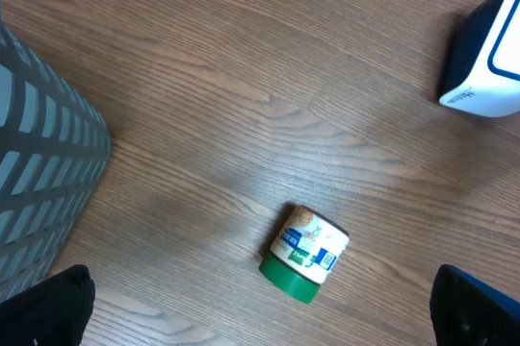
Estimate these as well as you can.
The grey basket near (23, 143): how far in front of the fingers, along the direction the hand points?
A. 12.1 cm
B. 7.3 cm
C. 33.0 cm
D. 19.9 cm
B

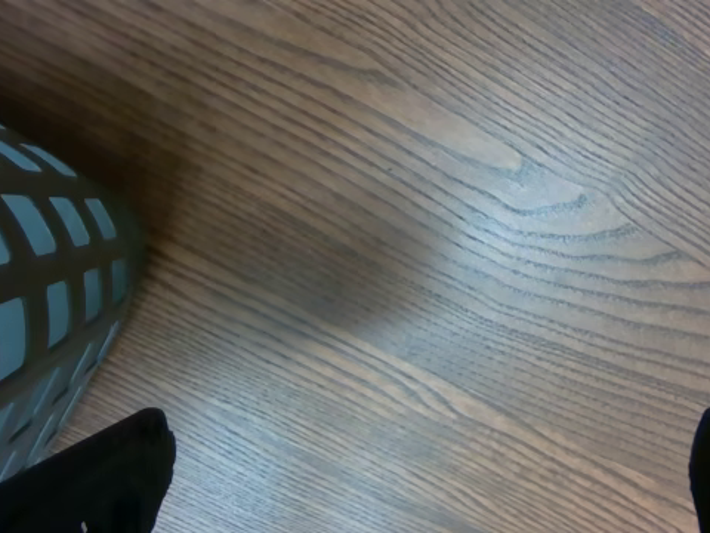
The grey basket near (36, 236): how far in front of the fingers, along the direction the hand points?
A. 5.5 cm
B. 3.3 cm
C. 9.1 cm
A

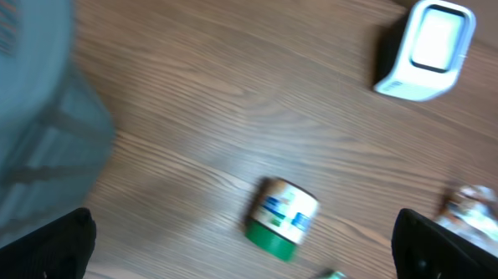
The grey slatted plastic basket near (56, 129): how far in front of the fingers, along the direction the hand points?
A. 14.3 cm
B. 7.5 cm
B

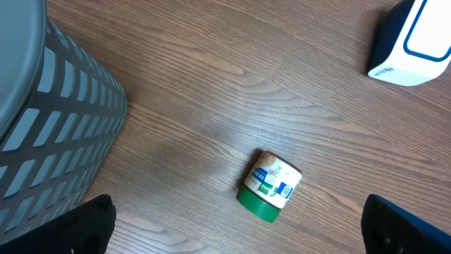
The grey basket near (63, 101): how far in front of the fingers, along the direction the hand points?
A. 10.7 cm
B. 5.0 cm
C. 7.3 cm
C

